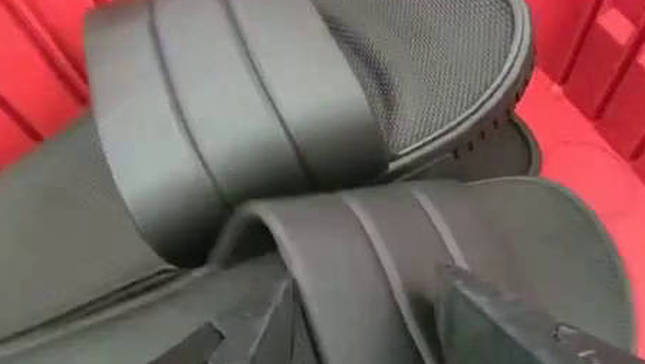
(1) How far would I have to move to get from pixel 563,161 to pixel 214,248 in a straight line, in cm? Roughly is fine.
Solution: 19 cm.
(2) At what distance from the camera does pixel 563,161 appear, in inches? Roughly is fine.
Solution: 10 in.
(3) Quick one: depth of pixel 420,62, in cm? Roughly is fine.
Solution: 15 cm.
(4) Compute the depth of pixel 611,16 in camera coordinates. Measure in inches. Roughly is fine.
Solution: 9 in.
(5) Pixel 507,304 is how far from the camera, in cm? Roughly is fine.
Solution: 8 cm.
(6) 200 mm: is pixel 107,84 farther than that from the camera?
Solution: Nope.
